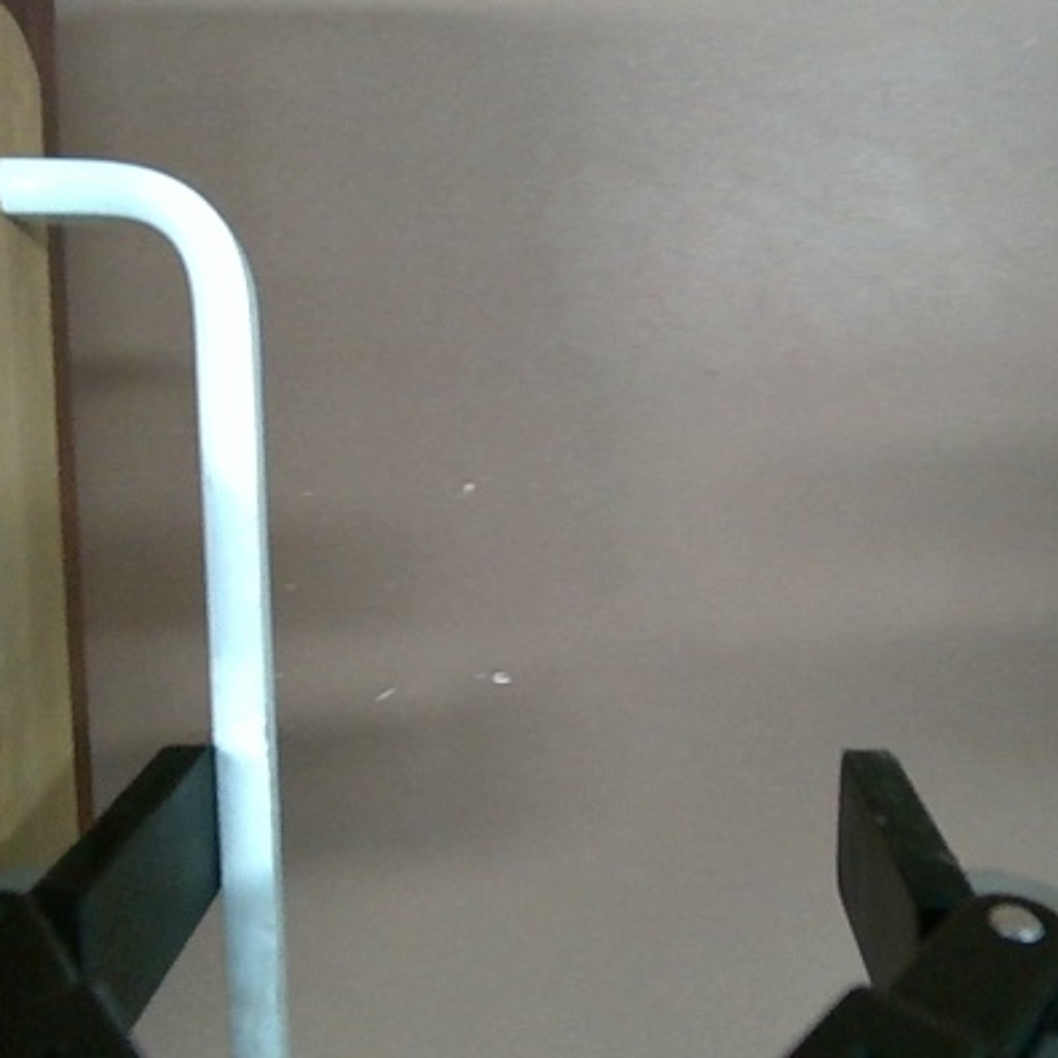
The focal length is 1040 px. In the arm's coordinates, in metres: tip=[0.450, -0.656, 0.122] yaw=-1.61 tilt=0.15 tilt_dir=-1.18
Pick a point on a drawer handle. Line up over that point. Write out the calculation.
Drawer handle: pixel (234, 550)
Where the gripper would land: (501, 635)
Error right in the picture ≈ -0.040 m
Error up in the picture ≈ 0.047 m
Picture right, in the arm's axes = (cos(yaw), sin(yaw)) = (cos(-1.61), sin(-1.61)) = (-0.039, -0.999)
Picture up, in the arm's axes = (-sin(yaw), cos(yaw)) = (0.999, -0.039)
Move = error right * picture right + error up * picture up = -0.040 * (-0.039, -0.999) + 0.047 * (0.999, -0.039) = (0.049, 0.038) m
Goal = tip + move = (0.450, -0.656) + (0.049, 0.038) = (0.499, -0.618) m
Length of the move = sqrt(0.049^2 + 0.038^2) = 0.062 m
Lined up before the move (within 0.02 m)? 0.062 >= 0.02, so no
